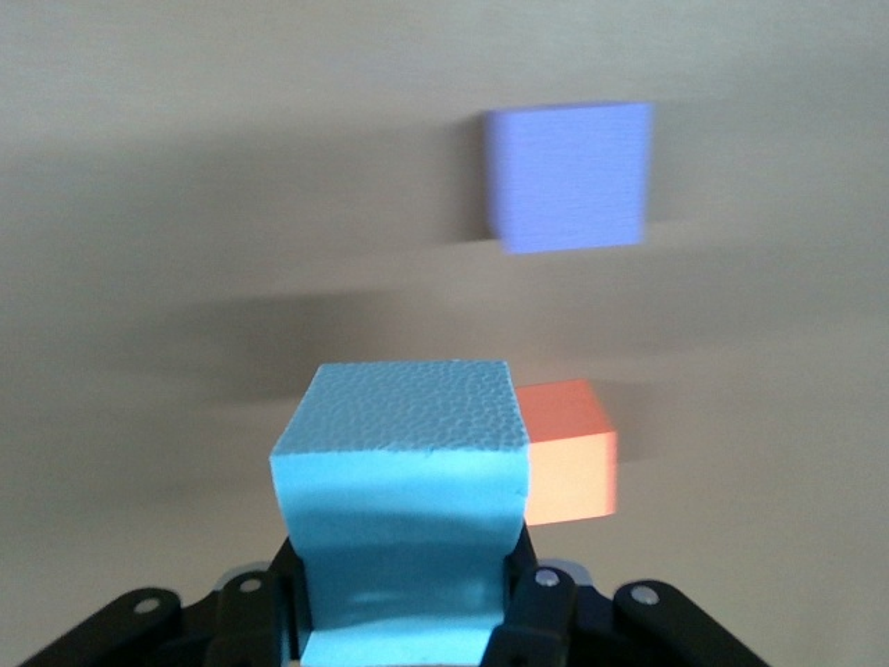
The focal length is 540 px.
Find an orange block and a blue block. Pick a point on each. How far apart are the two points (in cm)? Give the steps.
Orange block: at (570, 427), depth: about 30.4 cm
Blue block: at (566, 166), depth: about 22.9 cm
Gap in the image plane: about 12.6 cm
Depth gap = 30.4 - 22.9 = 7.5 cm
Total distance = sqrt(gap in the image plane^2 + depth gap^2) = sqrt(12.6^2 + 7.5^2) = 14.7 cm
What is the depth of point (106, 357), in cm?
32.4
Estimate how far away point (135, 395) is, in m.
0.336
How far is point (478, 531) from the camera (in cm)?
12.9
